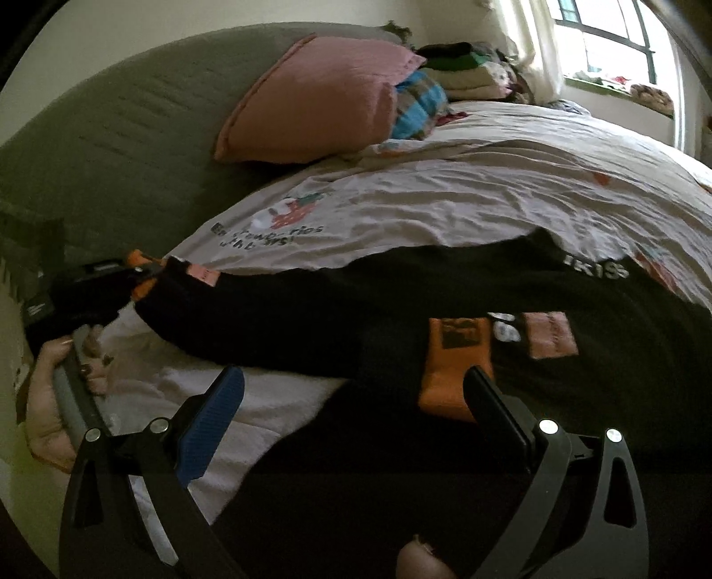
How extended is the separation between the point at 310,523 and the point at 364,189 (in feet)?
1.534

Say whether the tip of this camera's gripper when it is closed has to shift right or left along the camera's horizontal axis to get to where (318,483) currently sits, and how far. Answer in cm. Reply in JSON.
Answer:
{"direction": "left", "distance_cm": 2.2}

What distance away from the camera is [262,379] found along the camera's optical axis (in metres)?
0.223

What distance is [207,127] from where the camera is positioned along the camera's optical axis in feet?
1.780

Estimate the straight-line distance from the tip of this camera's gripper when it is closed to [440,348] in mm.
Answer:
96

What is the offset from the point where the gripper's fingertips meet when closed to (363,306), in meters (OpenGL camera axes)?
(0.008, 0.024, -0.125)

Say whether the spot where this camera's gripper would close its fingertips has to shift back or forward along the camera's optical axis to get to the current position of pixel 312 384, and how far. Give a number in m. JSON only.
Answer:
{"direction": "forward", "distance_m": 0.084}

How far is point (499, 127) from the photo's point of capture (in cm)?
69.9

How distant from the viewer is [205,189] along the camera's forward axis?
581mm

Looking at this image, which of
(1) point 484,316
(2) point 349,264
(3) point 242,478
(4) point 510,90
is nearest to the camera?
(3) point 242,478

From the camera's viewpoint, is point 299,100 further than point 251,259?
Yes

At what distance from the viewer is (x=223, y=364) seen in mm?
245

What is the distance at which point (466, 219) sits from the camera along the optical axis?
33.0 cm

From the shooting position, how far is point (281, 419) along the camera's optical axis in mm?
191

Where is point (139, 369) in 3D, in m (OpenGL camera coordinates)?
(-0.268, -0.095, -0.254)

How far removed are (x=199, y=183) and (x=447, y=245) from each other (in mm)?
602

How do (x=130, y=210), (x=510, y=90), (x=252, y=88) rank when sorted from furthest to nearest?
1. (x=510, y=90)
2. (x=252, y=88)
3. (x=130, y=210)

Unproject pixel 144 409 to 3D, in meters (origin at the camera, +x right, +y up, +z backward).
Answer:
(-0.222, -0.123, -0.206)

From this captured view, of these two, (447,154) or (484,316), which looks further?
(447,154)

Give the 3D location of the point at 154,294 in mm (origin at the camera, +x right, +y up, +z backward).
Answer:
(-211, -2, -234)

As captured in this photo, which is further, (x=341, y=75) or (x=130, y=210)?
(x=341, y=75)

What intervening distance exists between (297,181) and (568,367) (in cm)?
56.8

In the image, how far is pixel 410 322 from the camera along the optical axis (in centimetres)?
22.4

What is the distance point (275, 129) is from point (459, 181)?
0.440 meters

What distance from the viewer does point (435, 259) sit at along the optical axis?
0.279 metres

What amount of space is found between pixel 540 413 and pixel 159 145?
80.4cm

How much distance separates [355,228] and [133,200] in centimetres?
52.5
